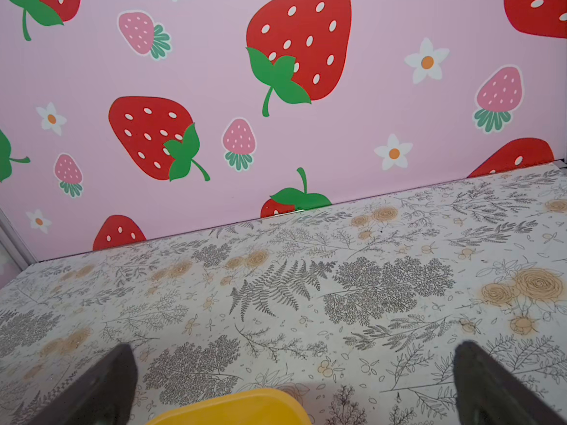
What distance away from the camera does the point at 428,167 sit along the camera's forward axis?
56.4 centimetres

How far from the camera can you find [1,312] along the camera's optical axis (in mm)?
678

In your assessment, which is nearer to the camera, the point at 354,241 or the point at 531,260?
the point at 531,260

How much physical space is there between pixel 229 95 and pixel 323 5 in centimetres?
21.5

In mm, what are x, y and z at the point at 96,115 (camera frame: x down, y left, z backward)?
(-184, 372, -651)

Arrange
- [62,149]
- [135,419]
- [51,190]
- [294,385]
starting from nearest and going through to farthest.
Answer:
[294,385], [135,419], [62,149], [51,190]

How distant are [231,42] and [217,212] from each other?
322mm

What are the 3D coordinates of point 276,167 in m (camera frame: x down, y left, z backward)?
(-0.084, 0.012, -0.625)

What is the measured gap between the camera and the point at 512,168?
1.762 feet

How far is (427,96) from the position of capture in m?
0.508

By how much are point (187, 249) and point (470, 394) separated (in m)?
0.597

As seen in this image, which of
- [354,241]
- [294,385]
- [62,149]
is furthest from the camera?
[62,149]

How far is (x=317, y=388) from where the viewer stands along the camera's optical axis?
32.8 cm

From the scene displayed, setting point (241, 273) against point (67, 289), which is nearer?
point (241, 273)

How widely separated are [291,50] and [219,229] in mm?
349

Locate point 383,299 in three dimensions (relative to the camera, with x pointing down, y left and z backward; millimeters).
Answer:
(92, -116, -385)

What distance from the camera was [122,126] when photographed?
2.137ft

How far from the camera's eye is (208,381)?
380 millimetres

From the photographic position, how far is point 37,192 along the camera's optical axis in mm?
775

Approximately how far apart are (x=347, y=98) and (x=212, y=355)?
1.343ft

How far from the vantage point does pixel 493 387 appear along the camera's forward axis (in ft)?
0.258

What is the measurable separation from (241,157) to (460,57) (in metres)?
0.406

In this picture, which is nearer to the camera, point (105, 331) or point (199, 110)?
point (105, 331)
